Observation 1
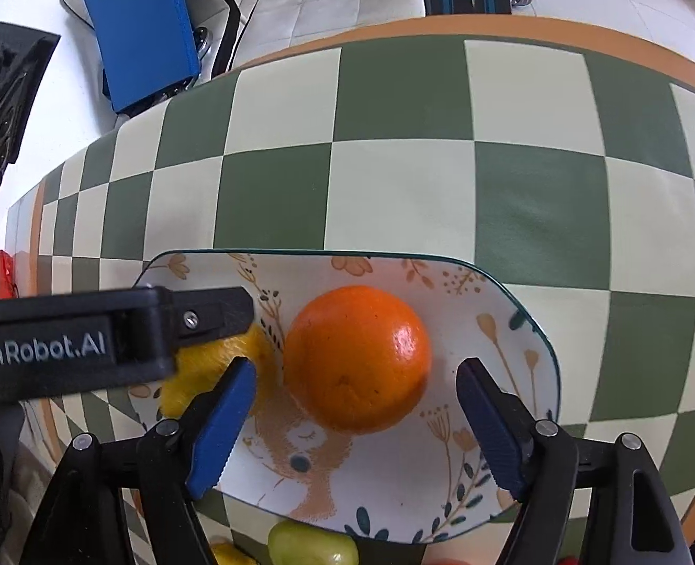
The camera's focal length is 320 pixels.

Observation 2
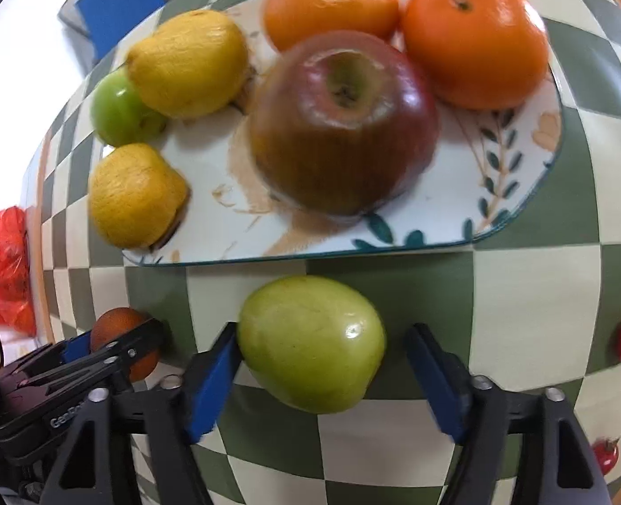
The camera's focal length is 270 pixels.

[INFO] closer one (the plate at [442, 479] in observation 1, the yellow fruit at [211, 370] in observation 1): yellow fruit
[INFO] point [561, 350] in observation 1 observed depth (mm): 140
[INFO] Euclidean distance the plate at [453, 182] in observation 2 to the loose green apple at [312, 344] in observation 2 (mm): 79
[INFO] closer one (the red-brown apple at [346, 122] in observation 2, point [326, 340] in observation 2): red-brown apple at [346, 122] in observation 2
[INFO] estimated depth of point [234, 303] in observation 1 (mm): 118
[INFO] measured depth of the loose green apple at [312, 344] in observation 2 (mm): 84
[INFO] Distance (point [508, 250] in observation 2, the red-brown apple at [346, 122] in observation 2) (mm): 92
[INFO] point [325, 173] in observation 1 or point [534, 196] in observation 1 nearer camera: point [534, 196] in observation 1
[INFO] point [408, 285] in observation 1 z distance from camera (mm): 145
